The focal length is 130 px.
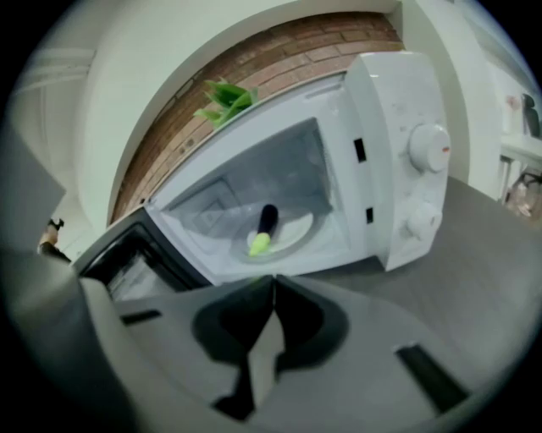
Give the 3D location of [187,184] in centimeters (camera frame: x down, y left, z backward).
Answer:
(-3.8, 11.1, -14.5)

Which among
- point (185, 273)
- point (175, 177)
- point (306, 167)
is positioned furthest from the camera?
point (306, 167)

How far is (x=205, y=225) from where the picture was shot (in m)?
0.300

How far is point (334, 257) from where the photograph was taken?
0.172m

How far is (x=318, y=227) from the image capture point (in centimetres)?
23.0

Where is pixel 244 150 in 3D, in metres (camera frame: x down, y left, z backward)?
(-0.063, 0.029, -0.116)

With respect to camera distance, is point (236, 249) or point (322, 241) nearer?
point (322, 241)

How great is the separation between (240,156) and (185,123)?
0.572 m

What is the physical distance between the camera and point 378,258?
15.2 cm

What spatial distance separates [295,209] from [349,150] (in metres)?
0.233

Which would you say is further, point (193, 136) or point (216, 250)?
point (193, 136)

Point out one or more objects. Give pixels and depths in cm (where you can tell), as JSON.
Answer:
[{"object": "microwave", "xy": [390, 160]}, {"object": "round plate", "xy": [295, 230], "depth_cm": 25.7}, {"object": "eggplant", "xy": [263, 227]}]

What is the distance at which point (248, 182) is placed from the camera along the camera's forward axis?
0.400 metres

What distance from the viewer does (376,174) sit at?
4.01 inches

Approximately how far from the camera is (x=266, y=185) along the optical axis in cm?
39.8

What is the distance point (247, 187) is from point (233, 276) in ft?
0.902

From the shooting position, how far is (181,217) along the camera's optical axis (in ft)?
0.745

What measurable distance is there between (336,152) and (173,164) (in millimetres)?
739
